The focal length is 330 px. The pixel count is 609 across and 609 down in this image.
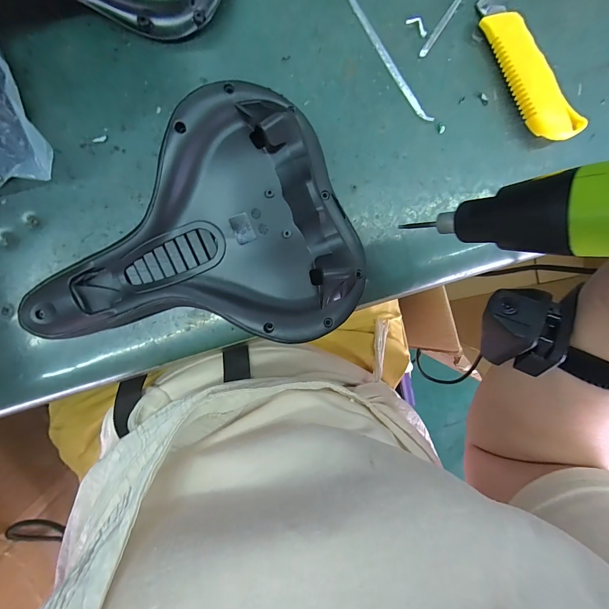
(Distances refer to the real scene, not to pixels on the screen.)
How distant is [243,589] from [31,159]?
31.3 cm

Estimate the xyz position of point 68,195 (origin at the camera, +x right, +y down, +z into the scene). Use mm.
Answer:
(-198, -92, 279)

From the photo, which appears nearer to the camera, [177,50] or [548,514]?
[548,514]

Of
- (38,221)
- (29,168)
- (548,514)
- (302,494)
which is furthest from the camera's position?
(38,221)

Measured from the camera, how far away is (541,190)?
15.6 cm

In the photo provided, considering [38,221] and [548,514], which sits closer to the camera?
[548,514]

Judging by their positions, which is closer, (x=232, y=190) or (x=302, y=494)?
(x=302, y=494)

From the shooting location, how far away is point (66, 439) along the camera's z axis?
38.7 centimetres

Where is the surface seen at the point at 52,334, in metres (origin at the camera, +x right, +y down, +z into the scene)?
(-0.188, 0.022, 0.253)

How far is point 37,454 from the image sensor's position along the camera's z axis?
1.451 ft

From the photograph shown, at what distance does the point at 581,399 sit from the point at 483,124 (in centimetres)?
25.6

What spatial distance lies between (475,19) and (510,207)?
25.6cm

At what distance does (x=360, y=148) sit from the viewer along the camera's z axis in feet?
0.987

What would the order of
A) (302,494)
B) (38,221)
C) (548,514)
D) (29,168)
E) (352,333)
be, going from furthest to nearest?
(352,333), (38,221), (29,168), (548,514), (302,494)

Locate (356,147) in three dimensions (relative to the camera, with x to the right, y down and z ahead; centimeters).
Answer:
(4.8, -14.7, 30.0)

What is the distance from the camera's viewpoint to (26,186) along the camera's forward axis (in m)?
0.276

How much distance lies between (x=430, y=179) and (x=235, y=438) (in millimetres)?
280

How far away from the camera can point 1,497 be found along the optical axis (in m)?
0.382

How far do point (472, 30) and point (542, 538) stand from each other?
1.295 ft

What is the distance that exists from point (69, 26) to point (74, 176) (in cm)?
11.9

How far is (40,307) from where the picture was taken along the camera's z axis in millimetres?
249

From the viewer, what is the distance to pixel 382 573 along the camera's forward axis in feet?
0.431

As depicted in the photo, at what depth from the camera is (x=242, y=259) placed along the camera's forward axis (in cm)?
24.7
